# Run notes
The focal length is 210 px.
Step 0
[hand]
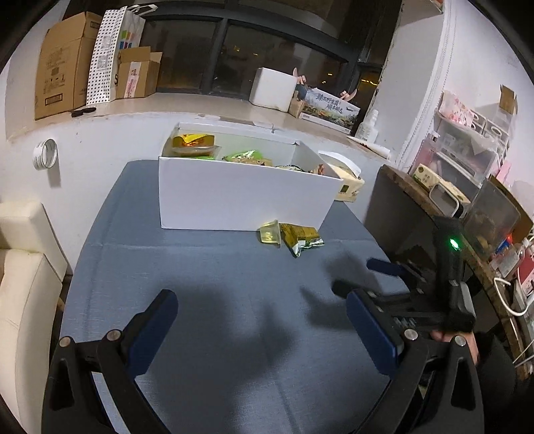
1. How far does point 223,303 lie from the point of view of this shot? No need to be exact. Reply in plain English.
Roughly 235 millimetres.
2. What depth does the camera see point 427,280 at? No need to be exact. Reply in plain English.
Depth: 189 millimetres.
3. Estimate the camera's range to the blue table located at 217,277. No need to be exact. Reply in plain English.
It's roughly 261 millimetres from the lens.
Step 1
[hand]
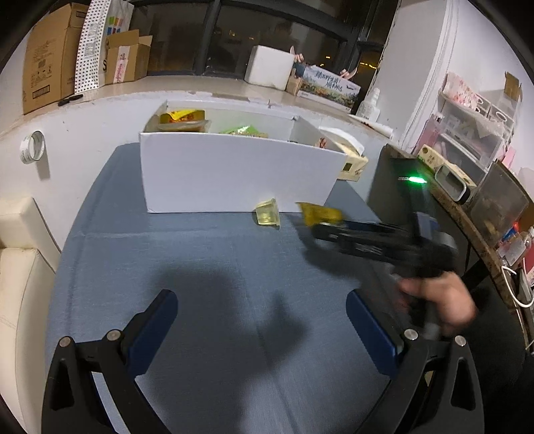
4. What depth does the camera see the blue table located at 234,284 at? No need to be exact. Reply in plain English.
I'd say 222 millimetres.
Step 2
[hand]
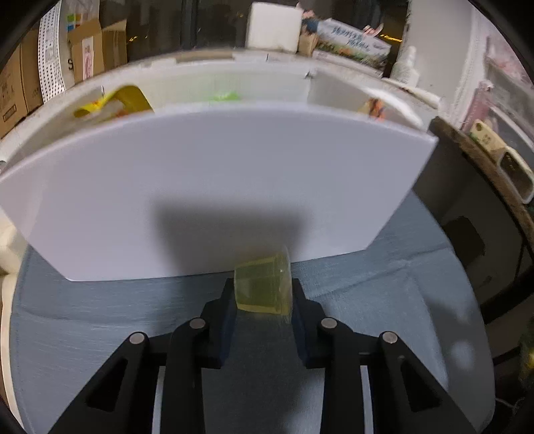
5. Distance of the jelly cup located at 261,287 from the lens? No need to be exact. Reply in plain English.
It's roughly 112 millimetres from the lens.
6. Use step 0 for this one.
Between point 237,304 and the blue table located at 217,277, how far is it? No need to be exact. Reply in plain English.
About 46 millimetres, straight-line.
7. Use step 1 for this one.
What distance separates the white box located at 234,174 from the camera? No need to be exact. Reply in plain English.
The depth is 252 millimetres.
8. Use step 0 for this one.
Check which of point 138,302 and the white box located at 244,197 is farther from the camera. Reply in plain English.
The white box located at 244,197 is further.
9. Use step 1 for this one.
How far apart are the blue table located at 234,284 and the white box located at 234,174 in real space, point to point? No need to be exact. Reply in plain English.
Looks like 135 millimetres.
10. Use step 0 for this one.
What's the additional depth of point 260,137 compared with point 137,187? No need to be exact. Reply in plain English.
My estimate is 77 millimetres.
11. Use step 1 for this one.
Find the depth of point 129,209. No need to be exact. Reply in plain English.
Somewhere near 255 millimetres.
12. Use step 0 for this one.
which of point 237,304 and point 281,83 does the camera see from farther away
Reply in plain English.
Looks like point 281,83.
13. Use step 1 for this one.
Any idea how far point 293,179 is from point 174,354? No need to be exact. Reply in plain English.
approx 260 millimetres
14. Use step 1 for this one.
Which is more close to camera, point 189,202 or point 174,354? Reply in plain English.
Point 174,354, I think.
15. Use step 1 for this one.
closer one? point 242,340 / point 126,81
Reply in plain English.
Point 242,340, it seems.
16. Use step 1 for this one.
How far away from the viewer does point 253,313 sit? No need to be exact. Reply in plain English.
About 203 millimetres.
